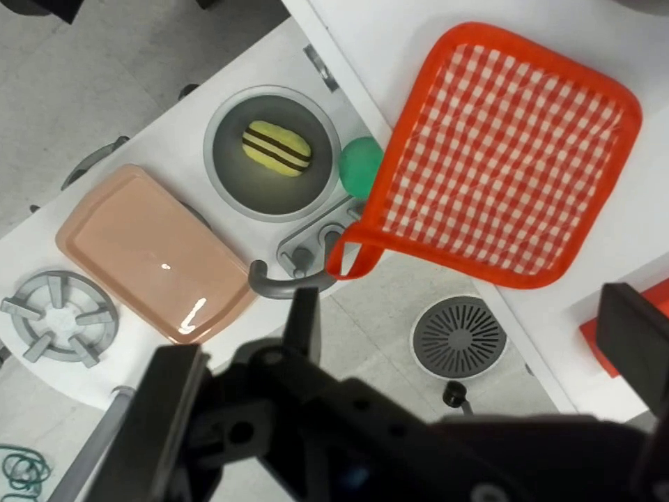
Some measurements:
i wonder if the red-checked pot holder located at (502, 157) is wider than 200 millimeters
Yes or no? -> No.
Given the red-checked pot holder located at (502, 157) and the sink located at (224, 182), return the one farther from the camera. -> The sink.
